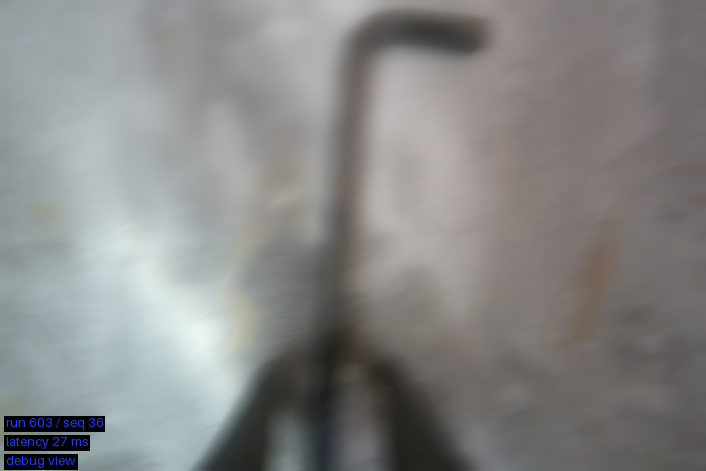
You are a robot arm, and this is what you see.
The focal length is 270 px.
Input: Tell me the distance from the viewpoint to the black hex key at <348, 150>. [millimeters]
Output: 94
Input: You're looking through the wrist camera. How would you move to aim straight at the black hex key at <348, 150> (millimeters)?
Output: 10 to the right, 65 up
